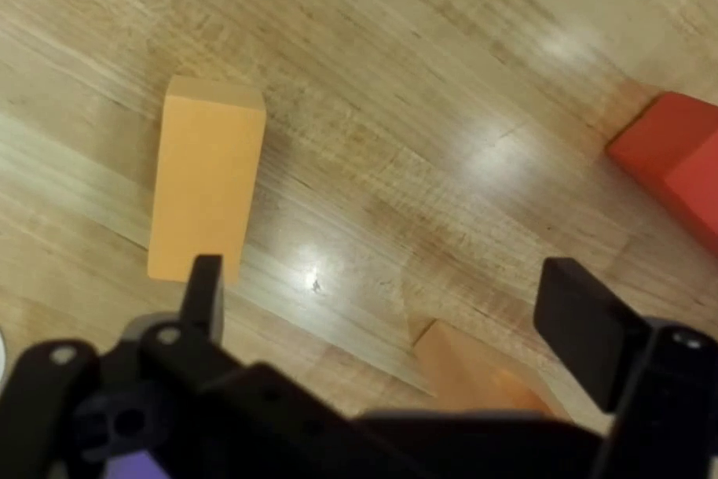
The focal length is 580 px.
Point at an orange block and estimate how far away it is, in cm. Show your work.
Location: (207, 182)
Edges: (156, 175), (253, 191)
Span in pixels = √((253 - 156)² + (191 - 175)²) = 98 px
Real span ≈ 3.6 cm
Distance = focal length × real span / span in pixels = 580 × 3.6 / 98 = 21.3 cm
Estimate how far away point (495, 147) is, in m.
0.27
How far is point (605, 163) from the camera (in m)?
0.28
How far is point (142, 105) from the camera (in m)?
0.24
